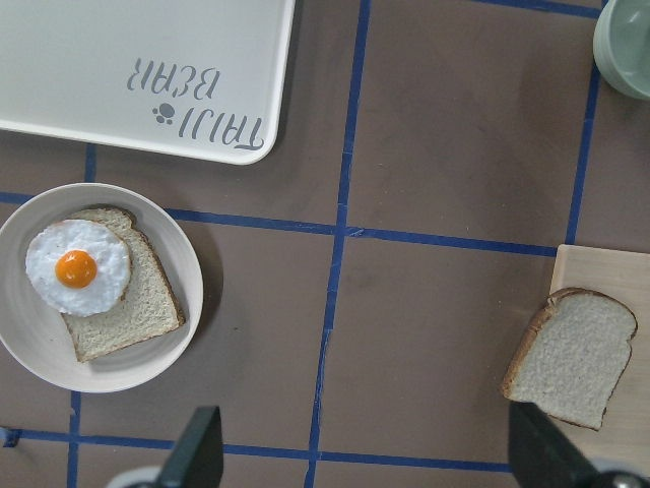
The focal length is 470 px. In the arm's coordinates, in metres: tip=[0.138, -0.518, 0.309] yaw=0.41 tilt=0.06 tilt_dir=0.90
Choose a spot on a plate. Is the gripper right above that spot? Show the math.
Plate: pixel (35, 334)
Where the gripper would land: (323, 282)
Offset right in the picture ≈ -0.281 m
Offset up in the picture ≈ -0.046 m
Picture right, in the arm's axes = (cos(yaw), sin(yaw)) = (cos(0.41), sin(0.41)) = (0.917, 0.399)
Picture up, in the arm's axes = (-sin(yaw), cos(yaw)) = (-0.399, 0.917)
Move = offset right × picture right + offset up × picture up = -0.281 × (0.917, 0.399) + (-0.046) × (-0.399, 0.917) = (-0.239, -0.154) m
Target = tip + move = (0.138, -0.518) + (-0.239, -0.154) = (-0.101, -0.672) m
Distance to move = √((-0.239)² + (-0.154)²) = 0.284 m
Lined up (within 0.02 m)? 0.284 ≥ 0.02, so no
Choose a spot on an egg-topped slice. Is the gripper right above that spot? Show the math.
Egg-topped slice: pixel (77, 263)
Where the gripper would land: (323, 282)
Offset right in the picture ≈ -0.225 m
Offset up in the picture ≈ 0.026 m
Picture right, in the arm's axes = (cos(yaw), sin(yaw)) = (cos(0.41), sin(0.41)) = (0.917, 0.399)
Picture up, in the arm's axes = (-sin(yaw), cos(yaw)) = (-0.399, 0.917)
Move = offset right × picture right + offset up × picture up = -0.225 × (0.917, 0.399) + 0.026 × (-0.399, 0.917) = (-0.217, -0.066) m
Target = tip + move = (0.138, -0.518) + (-0.217, -0.066) = (-0.079, -0.584) m
Distance to move = √((-0.217)² + (-0.066)²) = 0.227 m
Lined up (within 0.02 m)? 0.227 ≥ 0.02, so no
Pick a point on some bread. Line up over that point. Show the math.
Bread: pixel (574, 353)
Where the gripper would land: (323, 282)
Offset right in the picture ≈ 0.251 m
Offset up in the picture ≈ -0.075 m
Picture right, in the arm's axes = (cos(yaw), sin(yaw)) = (cos(0.41), sin(0.41)) = (0.917, 0.399)
Picture up, in the arm's axes = (-sin(yaw), cos(yaw)) = (-0.399, 0.917)
Move = offset right × picture right + offset up × picture up = 0.251 × (0.917, 0.399) + (-0.075) × (-0.399, 0.917) = (0.260, 0.031) m
Target = tip + move = (0.138, -0.518) + (0.260, 0.031) = (0.398, -0.487) m
Distance to move = √(0.260² + 0.031²) = 0.262 m
Lined up before moving (within 0.02 m)? 0.262 ≥ 0.02, so no
